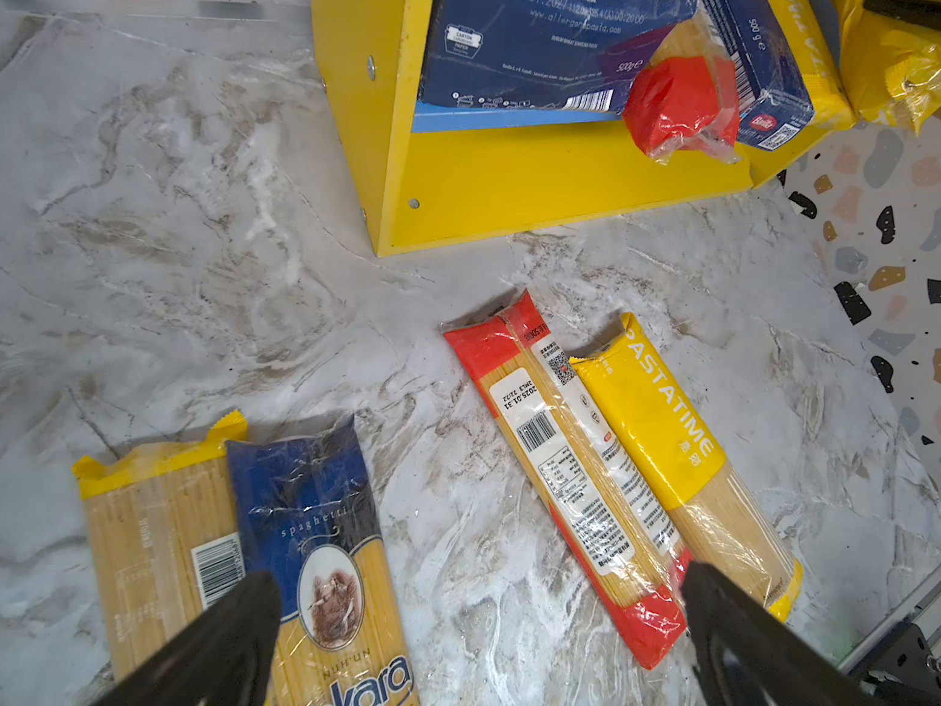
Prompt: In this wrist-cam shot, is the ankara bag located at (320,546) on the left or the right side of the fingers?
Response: It's left for the ankara bag located at (320,546).

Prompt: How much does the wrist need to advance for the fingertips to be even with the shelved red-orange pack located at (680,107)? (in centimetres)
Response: 22.4 cm forward.

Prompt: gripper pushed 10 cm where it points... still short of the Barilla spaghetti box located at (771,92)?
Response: yes

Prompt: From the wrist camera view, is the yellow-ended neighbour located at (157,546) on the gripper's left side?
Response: yes

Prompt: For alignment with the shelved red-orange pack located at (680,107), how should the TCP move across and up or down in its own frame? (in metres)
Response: It's 0.123 m to the right and 0.106 m up in the gripper's frame.

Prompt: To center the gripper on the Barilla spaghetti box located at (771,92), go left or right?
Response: I'd say right.

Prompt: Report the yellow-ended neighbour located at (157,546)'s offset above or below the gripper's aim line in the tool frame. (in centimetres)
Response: The up/down move of the end effector in its own frame that lines it up with the yellow-ended neighbour located at (157,546) is 10.3 cm down.

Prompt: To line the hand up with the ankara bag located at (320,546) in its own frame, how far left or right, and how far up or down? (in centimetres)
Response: The alignment correction needed for the ankara bag located at (320,546) in gripper coordinates is 10.0 cm to the left and 12.3 cm down.

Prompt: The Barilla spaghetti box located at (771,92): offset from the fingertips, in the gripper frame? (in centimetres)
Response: The hand-frame displacement from the fingertips to the Barilla spaghetti box located at (771,92) is 19.2 cm to the right, 11.6 cm up and 25.0 cm forward.

